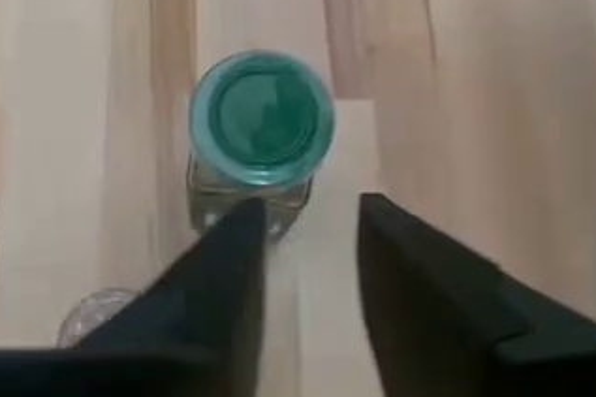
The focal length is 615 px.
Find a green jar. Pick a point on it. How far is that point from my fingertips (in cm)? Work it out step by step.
Where the fingertips would meet: pixel (316, 221), depth ≈ 10.9 cm
Green jar: pixel (258, 130), depth ≈ 18.8 cm
Ahead = object depth - fingertip depth = 18.8 - 10.9 = 7.9 cm
Right of the fingertips ≈ -1.0 cm
Down from the fingertips ≈ -1.4 cm
Straight-line distance = √(ahead² + right² + down²) = √(7.9² + (-1.0)² + (-1.4)²) = 8.1 cm
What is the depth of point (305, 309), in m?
0.274
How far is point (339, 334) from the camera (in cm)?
27.2
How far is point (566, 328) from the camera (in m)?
0.061
